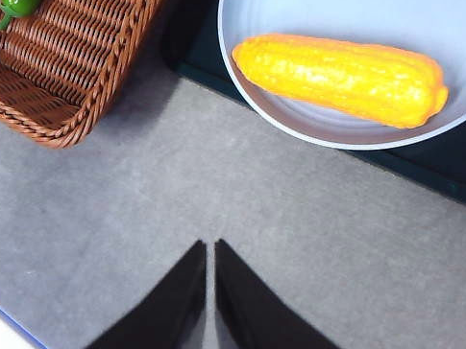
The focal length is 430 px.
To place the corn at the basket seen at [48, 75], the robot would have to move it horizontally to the left in the image.
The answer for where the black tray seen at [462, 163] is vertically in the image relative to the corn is down.
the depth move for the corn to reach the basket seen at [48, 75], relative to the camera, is farther
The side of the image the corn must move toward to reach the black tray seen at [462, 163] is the right.
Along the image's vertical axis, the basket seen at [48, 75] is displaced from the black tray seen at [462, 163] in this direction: up.
